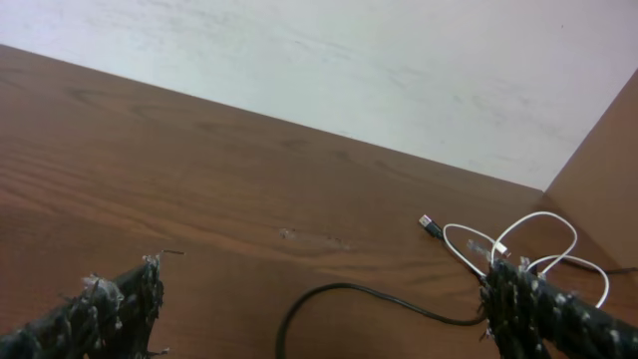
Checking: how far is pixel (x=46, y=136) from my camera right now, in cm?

Estimated at 37.7 centimeters.

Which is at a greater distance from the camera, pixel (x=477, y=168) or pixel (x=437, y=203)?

Pixel (x=477, y=168), by depth.

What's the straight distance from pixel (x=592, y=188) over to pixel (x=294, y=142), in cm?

55.7 centimeters

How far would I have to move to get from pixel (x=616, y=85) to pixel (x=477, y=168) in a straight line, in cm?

It comes to 26.6 centimeters.

